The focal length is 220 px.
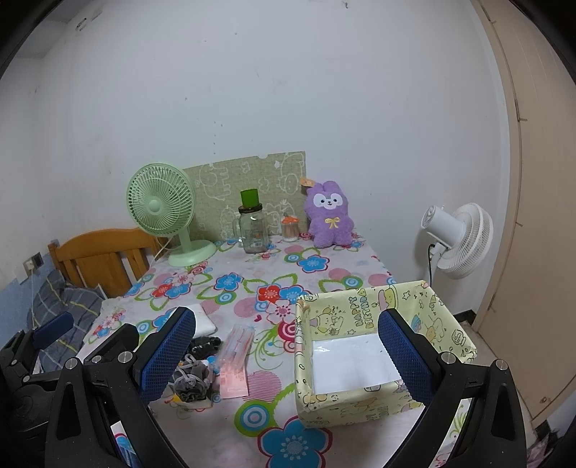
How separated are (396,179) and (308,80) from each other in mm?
473

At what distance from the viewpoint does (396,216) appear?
2.559 feet

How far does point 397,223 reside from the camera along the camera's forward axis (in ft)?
2.595

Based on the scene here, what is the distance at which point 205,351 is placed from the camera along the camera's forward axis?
0.314m

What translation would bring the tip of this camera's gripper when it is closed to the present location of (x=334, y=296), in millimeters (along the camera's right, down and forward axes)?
(64, 31, 162)

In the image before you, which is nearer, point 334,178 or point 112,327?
point 112,327

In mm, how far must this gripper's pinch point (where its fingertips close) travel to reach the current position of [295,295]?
343

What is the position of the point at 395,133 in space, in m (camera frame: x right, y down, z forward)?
(0.392, -0.410, 0.653)

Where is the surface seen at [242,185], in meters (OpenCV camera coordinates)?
(-0.151, -0.213, 0.737)

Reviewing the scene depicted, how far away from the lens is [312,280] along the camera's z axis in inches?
19.92

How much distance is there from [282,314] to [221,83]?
73.7 centimetres

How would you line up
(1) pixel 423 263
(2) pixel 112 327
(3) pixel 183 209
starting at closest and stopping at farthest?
(2) pixel 112 327 < (3) pixel 183 209 < (1) pixel 423 263

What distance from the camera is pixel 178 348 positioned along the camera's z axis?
83 mm

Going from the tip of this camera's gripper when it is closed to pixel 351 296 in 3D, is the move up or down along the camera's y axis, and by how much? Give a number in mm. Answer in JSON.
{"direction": "down", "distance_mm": 32}

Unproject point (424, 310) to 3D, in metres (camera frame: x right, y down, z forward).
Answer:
(0.202, 0.093, 0.270)

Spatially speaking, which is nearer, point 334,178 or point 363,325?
point 363,325

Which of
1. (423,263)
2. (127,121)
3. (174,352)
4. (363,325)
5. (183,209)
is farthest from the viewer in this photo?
(423,263)

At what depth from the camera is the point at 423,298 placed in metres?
0.276

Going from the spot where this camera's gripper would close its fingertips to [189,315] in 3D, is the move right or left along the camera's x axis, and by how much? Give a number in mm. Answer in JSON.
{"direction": "left", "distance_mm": 49}

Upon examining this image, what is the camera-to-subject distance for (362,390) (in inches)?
6.12

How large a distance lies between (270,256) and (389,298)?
40.5 centimetres

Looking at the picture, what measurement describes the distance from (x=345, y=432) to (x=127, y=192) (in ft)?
2.372

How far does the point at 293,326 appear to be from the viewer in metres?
0.378

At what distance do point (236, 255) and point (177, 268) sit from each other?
0.195 meters

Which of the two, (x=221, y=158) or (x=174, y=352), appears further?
(x=221, y=158)

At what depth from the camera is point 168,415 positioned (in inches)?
8.31

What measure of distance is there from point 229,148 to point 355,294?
626mm
